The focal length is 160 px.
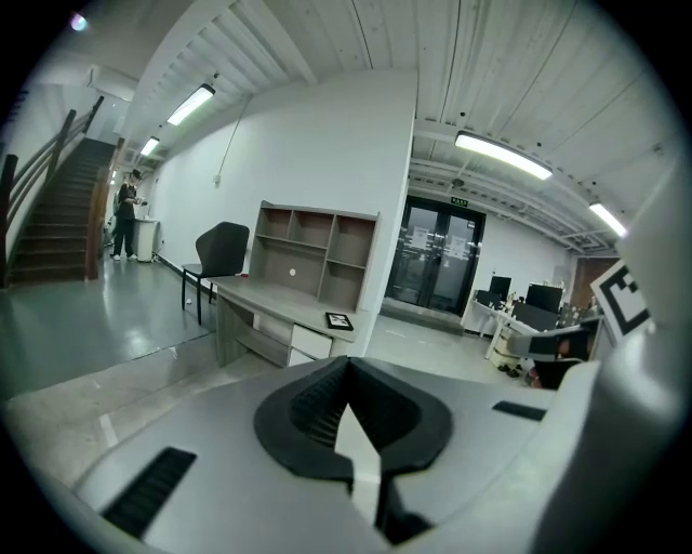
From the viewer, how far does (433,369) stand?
1.66 m

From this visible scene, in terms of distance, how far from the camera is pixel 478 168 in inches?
73.77

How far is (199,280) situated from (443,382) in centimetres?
143.1

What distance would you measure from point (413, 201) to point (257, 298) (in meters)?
3.78

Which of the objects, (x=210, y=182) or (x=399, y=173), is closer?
(x=399, y=173)

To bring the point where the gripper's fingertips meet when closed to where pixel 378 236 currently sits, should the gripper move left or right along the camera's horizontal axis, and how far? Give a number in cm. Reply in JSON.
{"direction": "right", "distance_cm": 20.2}

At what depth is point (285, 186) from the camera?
1.15 metres

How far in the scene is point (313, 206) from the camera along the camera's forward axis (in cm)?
109.8

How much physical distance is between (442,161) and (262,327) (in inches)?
133.01

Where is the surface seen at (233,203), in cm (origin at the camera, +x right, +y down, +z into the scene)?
(-109.8, -71.5, 133.9)

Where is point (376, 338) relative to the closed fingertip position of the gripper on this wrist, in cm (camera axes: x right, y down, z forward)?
(44.4, 82.9, 214.2)

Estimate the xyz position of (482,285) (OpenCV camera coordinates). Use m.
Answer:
(3.049, 0.181, 3.008)

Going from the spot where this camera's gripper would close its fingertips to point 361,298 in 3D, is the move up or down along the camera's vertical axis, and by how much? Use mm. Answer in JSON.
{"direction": "down", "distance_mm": 71}

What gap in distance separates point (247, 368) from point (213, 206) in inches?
66.81

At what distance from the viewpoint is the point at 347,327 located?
70.7cm

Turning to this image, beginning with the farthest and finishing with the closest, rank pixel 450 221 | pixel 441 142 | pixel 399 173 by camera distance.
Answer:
pixel 450 221
pixel 441 142
pixel 399 173

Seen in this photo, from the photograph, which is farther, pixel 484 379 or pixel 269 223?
pixel 484 379

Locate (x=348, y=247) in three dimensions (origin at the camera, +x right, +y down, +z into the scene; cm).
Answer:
(2.2, -19.5, 106.0)

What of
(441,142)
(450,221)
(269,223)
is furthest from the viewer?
(450,221)

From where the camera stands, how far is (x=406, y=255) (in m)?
3.57

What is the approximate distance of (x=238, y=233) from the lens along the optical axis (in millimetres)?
1078

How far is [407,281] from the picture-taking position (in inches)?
141.73

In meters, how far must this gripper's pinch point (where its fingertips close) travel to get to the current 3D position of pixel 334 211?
0.94

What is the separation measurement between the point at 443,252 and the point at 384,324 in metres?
2.09

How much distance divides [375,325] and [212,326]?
234.7cm

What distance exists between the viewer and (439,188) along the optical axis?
111.75 inches

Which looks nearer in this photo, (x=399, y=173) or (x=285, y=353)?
(x=399, y=173)
